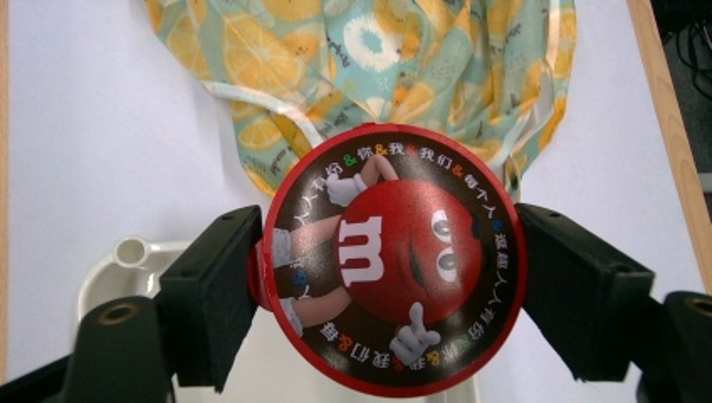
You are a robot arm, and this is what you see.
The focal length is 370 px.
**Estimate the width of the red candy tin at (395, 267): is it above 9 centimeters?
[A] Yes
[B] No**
B

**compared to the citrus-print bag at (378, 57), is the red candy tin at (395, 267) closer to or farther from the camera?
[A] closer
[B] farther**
A

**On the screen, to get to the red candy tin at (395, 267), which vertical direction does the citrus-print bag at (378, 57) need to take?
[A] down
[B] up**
A

